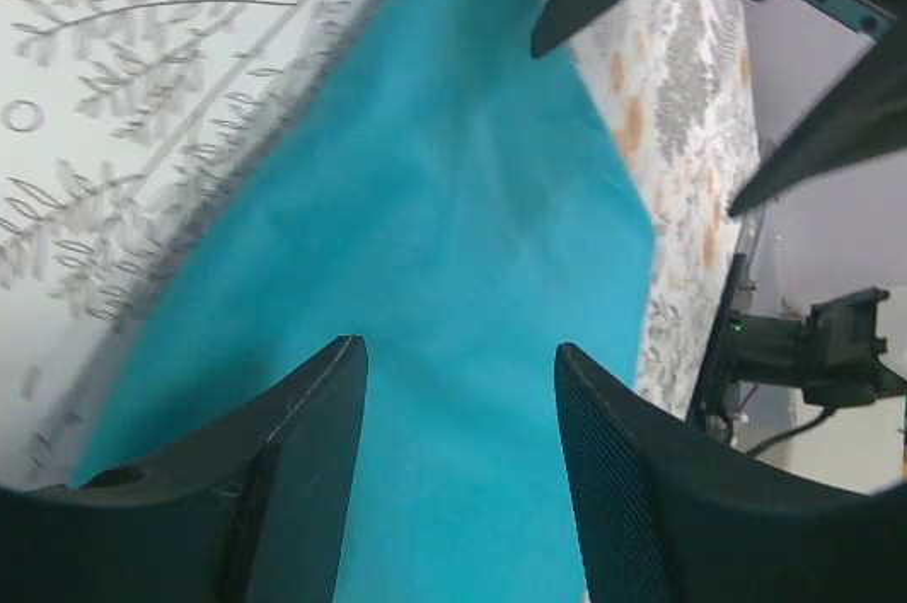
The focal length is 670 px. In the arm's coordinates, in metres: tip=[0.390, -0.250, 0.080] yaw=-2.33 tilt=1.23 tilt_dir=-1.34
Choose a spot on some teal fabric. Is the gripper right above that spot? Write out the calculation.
Teal fabric: pixel (449, 213)
Where the gripper would land: (281, 340)
Error right in the picture ≈ 0.057 m
Error up in the picture ≈ 0.039 m
Picture right, in the arm's axes = (cos(yaw), sin(yaw)) = (cos(-2.33), sin(-2.33)) = (-0.688, -0.725)
Picture up, in the arm's axes = (-sin(yaw), cos(yaw)) = (0.725, -0.688)
Move = error right × picture right + error up × picture up = 0.057 × (-0.688, -0.725) + 0.039 × (0.725, -0.688) = (-0.011, -0.068) m
New position = tip + move = (0.390, -0.250) + (-0.011, -0.068) = (0.379, -0.318) m
Length of the move = √((-0.011)² + (-0.068)²) = 0.069 m
Lined up (within 0.02 m)? 0.069 ≥ 0.02, so no
